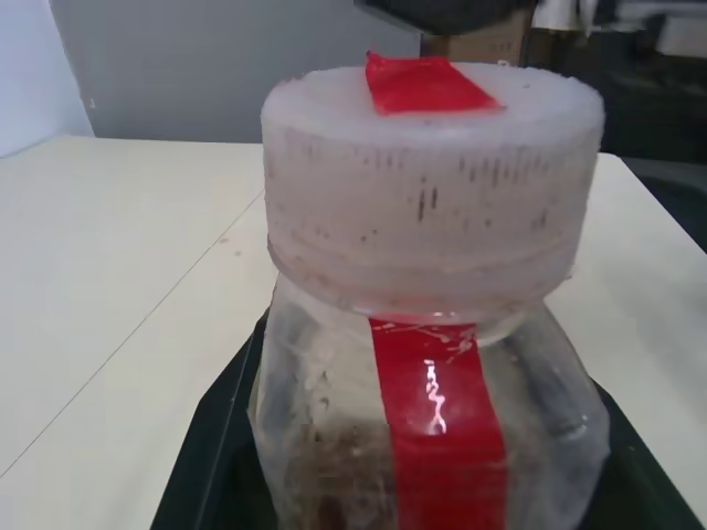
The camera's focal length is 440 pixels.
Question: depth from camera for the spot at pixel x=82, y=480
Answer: About 20 centimetres.

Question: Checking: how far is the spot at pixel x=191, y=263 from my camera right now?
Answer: About 35 centimetres.

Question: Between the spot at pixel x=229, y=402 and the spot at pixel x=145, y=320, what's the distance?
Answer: About 26 centimetres.

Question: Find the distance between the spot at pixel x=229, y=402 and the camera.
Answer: About 7 centimetres.

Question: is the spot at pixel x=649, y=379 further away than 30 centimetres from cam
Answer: No.

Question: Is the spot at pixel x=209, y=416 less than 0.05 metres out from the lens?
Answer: No.

